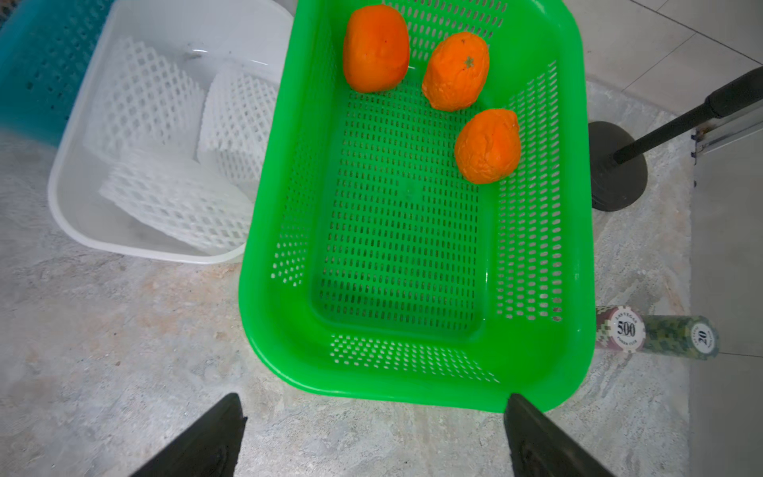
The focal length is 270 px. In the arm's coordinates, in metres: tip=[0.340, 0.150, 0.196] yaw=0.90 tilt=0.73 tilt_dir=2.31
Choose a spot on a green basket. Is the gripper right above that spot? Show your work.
Green basket: pixel (417, 289)
Spot straight below the gripper: (352, 368)
Gap right in the picture ≈ 0.075 m
Gap up in the picture ≈ 0.063 m
Picture right, in the arm's axes = (cos(yaw), sin(yaw)) = (cos(0.90), sin(0.90)) = (0.622, 0.783)
Picture up, in the arm's axes = (-sin(yaw), cos(yaw)) = (-0.783, 0.622)
Move = gap right * picture right + gap up * picture up = 0.075 * (0.622, 0.783) + 0.063 * (-0.783, 0.622) = (-0.003, 0.098) m
New position = tip + move = (0.340, 0.150) + (-0.003, 0.098) = (0.337, 0.248) m
Distance to move = sqrt((-0.003)^2 + 0.098^2) = 0.098 m
Lined up (within 0.02 m)? 0.098 >= 0.02, so no
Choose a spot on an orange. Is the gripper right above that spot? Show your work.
Orange: pixel (377, 47)
Spot straight below the gripper: (352, 368)
Gap right in the picture ≈ 0.020 m
Gap up in the picture ≈ 0.276 m
Picture right, in the arm's axes = (cos(yaw), sin(yaw)) = (cos(0.90), sin(0.90)) = (0.622, 0.783)
Picture up, in the arm's axes = (-sin(yaw), cos(yaw)) = (-0.783, 0.622)
Move = gap right * picture right + gap up * picture up = 0.020 * (0.622, 0.783) + 0.276 * (-0.783, 0.622) = (-0.204, 0.187) m
New position = tip + move = (0.340, 0.150) + (-0.204, 0.187) = (0.136, 0.337) m
Distance to move = sqrt((-0.204)^2 + 0.187^2) = 0.277 m
Lined up (within 0.02 m)? 0.277 >= 0.02, so no
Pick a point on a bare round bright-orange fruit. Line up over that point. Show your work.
Bare round bright-orange fruit: pixel (488, 150)
Spot straight below the gripper: (352, 368)
Gap right in the picture ≈ 0.135 m
Gap up in the picture ≈ 0.186 m
Picture right, in the arm's axes = (cos(yaw), sin(yaw)) = (cos(0.90), sin(0.90)) = (0.622, 0.783)
Picture up, in the arm's axes = (-sin(yaw), cos(yaw)) = (-0.783, 0.622)
Move = gap right * picture right + gap up * picture up = 0.135 * (0.622, 0.783) + 0.186 * (-0.783, 0.622) = (-0.062, 0.221) m
New position = tip + move = (0.340, 0.150) + (-0.062, 0.221) = (0.278, 0.371) m
Distance to move = sqrt((-0.062)^2 + 0.221^2) = 0.230 m
Lined up before the move (within 0.02 m)? 0.230 >= 0.02, so no
